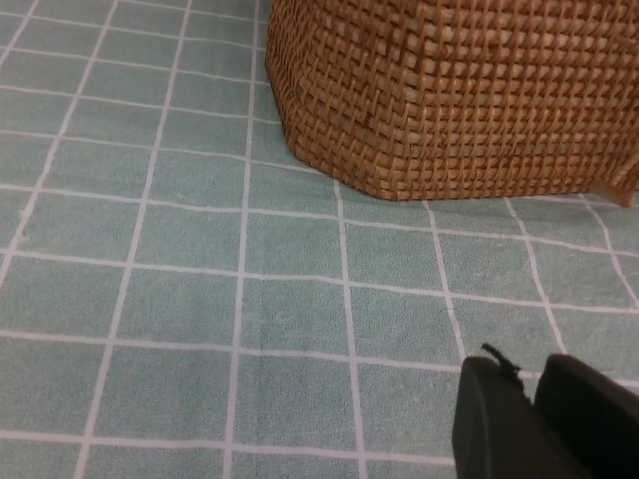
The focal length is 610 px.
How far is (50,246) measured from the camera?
25.1 centimetres

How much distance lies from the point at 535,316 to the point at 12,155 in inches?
10.09

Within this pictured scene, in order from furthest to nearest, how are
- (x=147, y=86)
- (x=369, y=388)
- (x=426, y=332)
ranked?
(x=147, y=86) → (x=426, y=332) → (x=369, y=388)

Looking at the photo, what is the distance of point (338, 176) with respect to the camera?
1.039 feet

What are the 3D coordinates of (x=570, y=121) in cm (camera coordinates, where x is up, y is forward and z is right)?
(5.8, 30.9, 12.3)

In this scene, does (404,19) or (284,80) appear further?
(284,80)

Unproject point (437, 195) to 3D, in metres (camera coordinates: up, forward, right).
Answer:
(0.023, 0.322, 0.062)

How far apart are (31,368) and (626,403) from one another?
18.9 cm

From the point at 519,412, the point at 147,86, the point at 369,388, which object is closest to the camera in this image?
the point at 519,412

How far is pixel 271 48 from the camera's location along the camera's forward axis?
36.2cm

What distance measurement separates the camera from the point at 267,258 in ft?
0.889

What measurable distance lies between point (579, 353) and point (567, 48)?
13.4 centimetres

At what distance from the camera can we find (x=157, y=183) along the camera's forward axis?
29.2 cm

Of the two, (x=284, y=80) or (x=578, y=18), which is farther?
(x=284, y=80)

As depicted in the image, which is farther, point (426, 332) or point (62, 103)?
point (62, 103)

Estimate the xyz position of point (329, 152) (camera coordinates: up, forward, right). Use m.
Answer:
(0.045, 0.310, 0.005)

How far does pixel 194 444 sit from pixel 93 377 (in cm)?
4.4

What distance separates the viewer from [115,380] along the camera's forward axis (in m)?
0.214

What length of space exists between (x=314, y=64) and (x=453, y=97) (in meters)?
0.067

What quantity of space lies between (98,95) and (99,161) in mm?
59

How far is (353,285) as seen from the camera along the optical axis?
10.65 inches

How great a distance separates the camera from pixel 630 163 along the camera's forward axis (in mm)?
341

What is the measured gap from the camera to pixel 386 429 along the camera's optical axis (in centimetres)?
22.3
